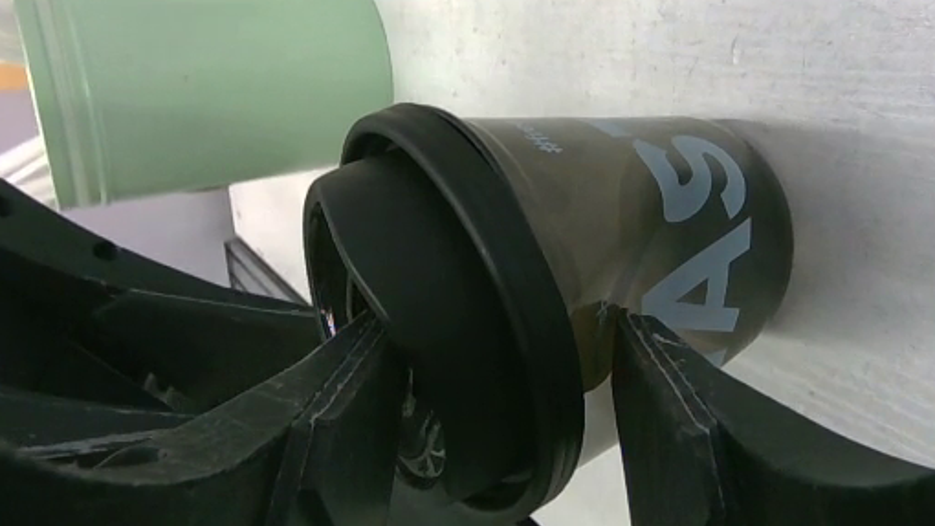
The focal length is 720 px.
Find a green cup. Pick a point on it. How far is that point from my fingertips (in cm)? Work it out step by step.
Where the fingertips would meet: pixel (500, 295), depth ≈ 14.9 cm
Green cup: pixel (175, 87), depth ≈ 31.6 cm
Ahead = object depth - fingertip depth = 31.6 - 14.9 = 16.7 cm
Right of the fingertips ≈ -14.7 cm
Down from the fingertips ≈ -7.1 cm
Distance = √(ahead² + right² + down²) = √(16.7² + (-14.7)² + (-7.1)²) = 23.4 cm
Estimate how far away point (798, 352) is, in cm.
19.1
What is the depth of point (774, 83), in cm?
18.2
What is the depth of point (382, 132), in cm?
13.7
